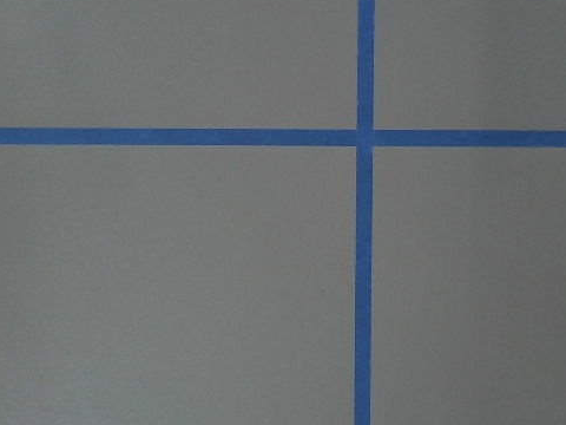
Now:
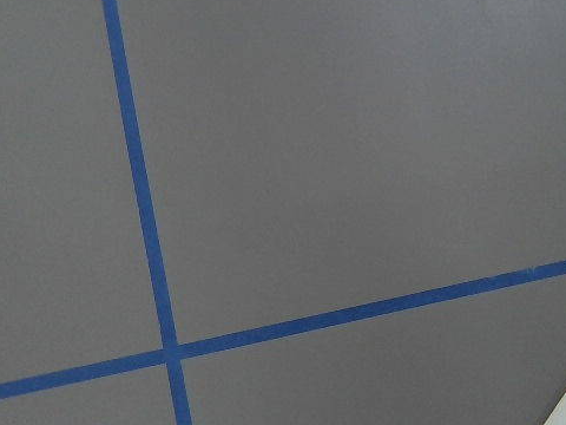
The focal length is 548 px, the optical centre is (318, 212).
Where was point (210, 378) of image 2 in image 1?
[402, 173]
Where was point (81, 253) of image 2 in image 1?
[285, 0]
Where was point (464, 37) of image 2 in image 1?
out of view
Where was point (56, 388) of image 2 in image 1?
[234, 146]
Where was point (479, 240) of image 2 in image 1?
out of view
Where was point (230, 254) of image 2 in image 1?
[452, 37]
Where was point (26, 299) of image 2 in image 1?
[217, 40]
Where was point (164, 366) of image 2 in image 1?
[354, 148]
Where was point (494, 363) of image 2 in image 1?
out of view
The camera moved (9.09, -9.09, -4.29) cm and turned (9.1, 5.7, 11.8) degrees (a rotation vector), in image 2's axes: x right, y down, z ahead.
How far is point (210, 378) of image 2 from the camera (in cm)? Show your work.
Match in image 1: (402, 173)
Lens distortion: small
Corrected for the turn = (402, 173) rotated by (-9.1, -5.7, -11.8) degrees = (346, 249)
Parallax in x = 346 - 210 = 136 px
Pixels from centre = 346 - 318 = 28 px
Depth = (focal length · move right - pixels from centre · move ahead) / parallax = (548 · 9.09 - 28 · (-4.29)) / 136 = (4981.32 - (-120.12)) / 136 = 5101.44 / 136 = 37.5 cm
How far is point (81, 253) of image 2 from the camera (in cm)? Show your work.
Match in image 1: (285, 0)
Lens distortion: small
Corrected for the turn = (285, 0) rotated by (-9.1, -5.7, -11.8) degrees = (200, 108)
Parallax in y = 108 - 253 = -145 px
Pixels from centre = 108 - 212 = -104 px
Depth = (focal length · move down - pixels from centre · move ahead) / parallax = (548 · (-9.09) - (-104) · (-4.29)) / (-145) = (-4981.32 - 446.16) / (-145) = -5427.48 / (-145) = 37.4 cm
